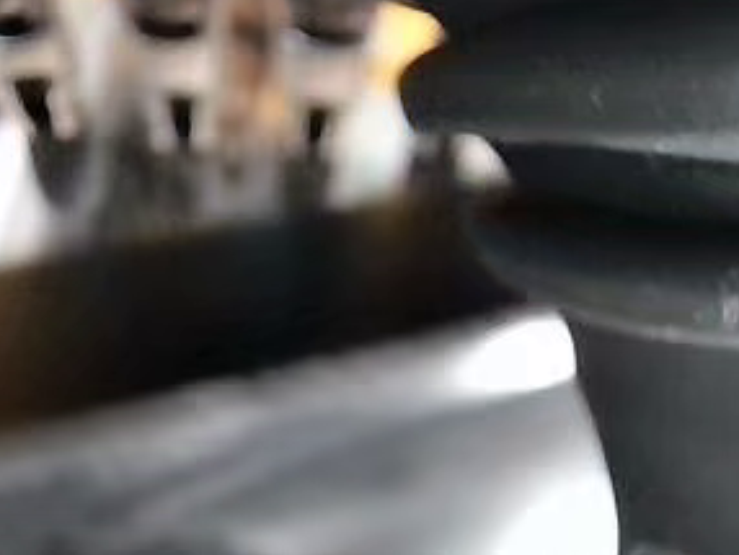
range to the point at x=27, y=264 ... 11.2 centimeters
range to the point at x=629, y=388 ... 7.2 centimeters
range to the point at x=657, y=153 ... 6.5 centimeters
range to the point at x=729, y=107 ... 5.6 centimeters
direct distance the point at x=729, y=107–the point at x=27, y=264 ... 9.2 centimeters
